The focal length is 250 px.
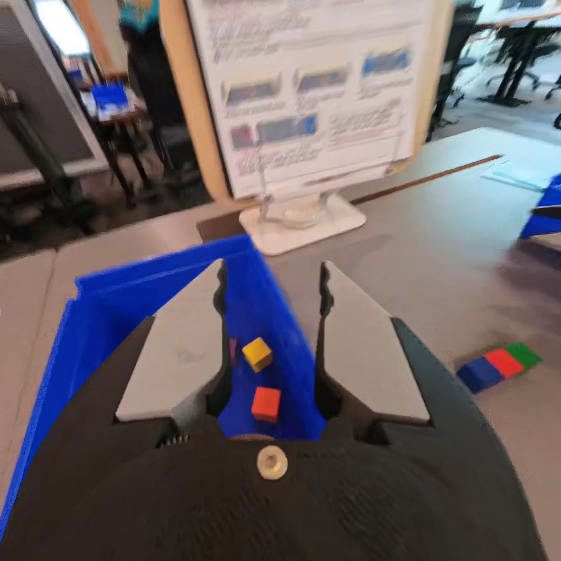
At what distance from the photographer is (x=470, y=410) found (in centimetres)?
6.4

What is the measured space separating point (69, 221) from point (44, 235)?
0.699 feet

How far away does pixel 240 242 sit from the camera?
0.332 metres

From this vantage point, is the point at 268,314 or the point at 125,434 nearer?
the point at 125,434

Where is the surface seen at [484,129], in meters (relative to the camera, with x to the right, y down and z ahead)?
(0.631, -0.467, 0.818)

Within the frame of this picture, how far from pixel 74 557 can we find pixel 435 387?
0.264ft

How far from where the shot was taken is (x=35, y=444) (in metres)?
0.173

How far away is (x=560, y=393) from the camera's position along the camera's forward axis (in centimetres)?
27.3

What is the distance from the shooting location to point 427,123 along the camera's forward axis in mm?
392

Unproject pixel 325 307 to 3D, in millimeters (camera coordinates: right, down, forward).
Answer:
(19, 12, 109)

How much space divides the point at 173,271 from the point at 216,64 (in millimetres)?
234

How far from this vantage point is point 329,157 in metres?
0.363

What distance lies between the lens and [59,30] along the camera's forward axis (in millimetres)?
1853

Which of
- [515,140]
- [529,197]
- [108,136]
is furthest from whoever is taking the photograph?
[108,136]

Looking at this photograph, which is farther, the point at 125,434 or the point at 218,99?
the point at 218,99

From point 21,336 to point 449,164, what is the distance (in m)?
0.941

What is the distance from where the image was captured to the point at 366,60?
0.320 metres

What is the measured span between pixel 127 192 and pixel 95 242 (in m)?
2.116

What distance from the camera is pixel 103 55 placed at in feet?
10.900

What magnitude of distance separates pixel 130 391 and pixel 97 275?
0.939 ft

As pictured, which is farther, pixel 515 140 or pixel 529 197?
pixel 515 140

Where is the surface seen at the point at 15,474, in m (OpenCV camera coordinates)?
(-0.172, 0.126, 0.158)

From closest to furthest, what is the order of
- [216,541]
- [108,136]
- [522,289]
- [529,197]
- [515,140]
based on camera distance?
[216,541], [522,289], [529,197], [515,140], [108,136]
